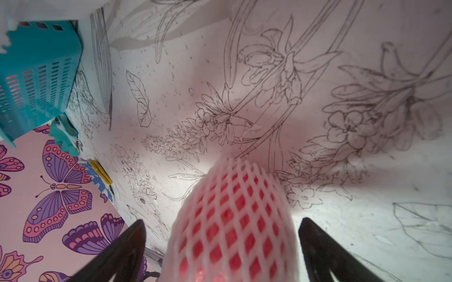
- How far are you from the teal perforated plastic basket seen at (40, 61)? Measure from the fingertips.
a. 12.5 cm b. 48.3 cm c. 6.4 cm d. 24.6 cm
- d.
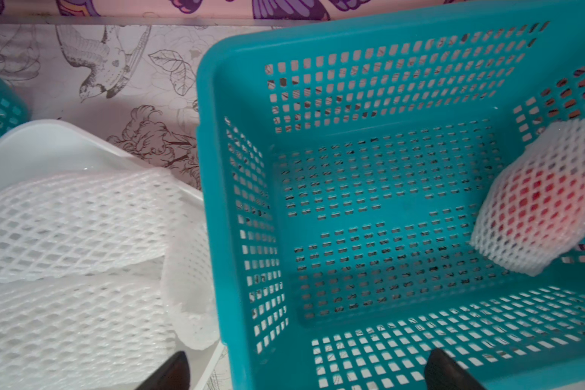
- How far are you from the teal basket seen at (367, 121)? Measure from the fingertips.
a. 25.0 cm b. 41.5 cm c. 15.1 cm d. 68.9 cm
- a.
